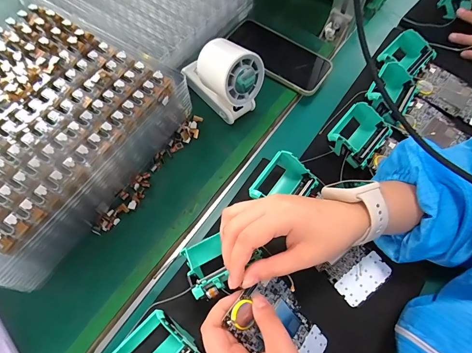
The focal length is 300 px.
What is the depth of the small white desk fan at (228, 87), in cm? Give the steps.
Edge pixels: (200, 51), (255, 105)
Actual size ≈ 9.8 cm
Apparent size = √((255 - 200)² + (105 - 51)²) = 77 px
Depth = focal length × actual size / apparent size = 300 × 9.8 / 77 = 38.2 cm
